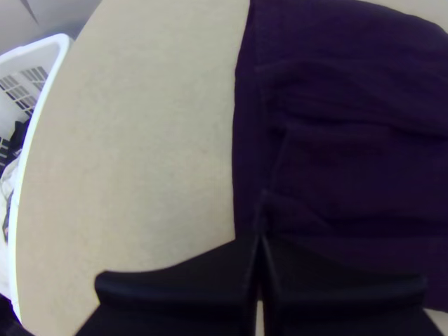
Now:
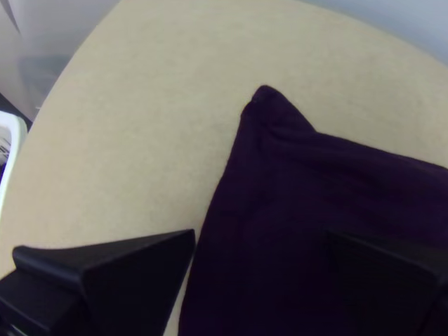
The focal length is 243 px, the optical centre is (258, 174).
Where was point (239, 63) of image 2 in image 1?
out of view
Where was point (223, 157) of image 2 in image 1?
[240, 5]
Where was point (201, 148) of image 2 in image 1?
[225, 3]
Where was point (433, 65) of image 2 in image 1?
out of view
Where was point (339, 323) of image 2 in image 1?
[342, 70]
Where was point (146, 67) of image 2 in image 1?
out of view
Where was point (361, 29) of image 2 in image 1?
out of view
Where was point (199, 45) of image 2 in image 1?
out of view
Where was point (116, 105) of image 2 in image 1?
out of view
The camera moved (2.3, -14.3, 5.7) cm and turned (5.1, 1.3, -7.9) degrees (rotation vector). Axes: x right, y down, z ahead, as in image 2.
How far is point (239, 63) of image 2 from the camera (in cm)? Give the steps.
In image 1: out of view, so can't triangulate
Depth ≈ 18.5 cm
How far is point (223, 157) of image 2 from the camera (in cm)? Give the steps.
In image 1: (240, 5)
Lens distortion: too large to triangulate
Depth ≈ 15.9 cm
